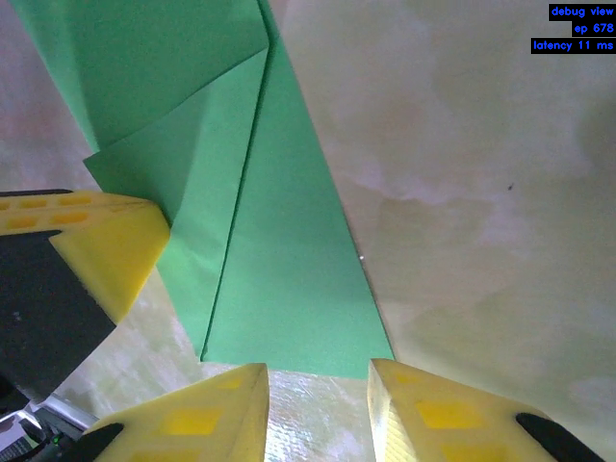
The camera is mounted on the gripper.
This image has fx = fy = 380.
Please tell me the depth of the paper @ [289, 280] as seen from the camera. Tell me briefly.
Estimated at 11.8 cm.

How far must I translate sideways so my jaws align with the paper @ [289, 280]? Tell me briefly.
Roughly 0.8 cm left.

